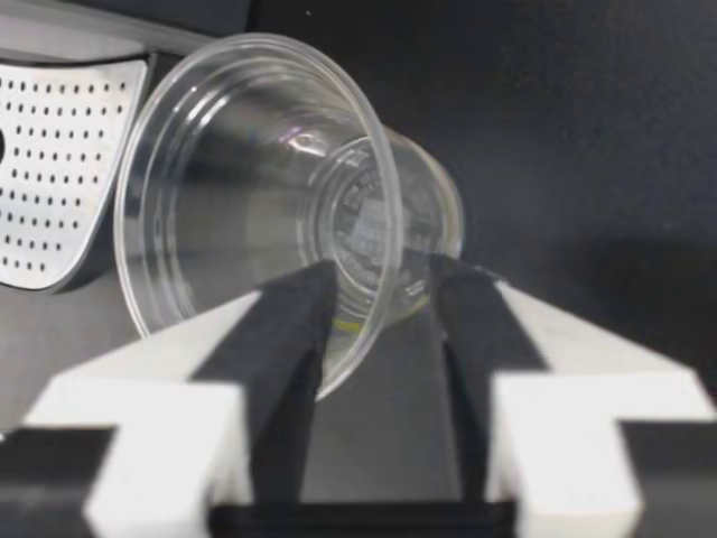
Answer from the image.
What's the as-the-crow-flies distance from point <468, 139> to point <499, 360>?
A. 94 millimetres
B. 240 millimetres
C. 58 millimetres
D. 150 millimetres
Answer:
D
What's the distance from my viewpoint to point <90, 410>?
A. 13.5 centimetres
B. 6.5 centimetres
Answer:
B
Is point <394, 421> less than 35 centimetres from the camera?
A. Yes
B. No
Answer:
A
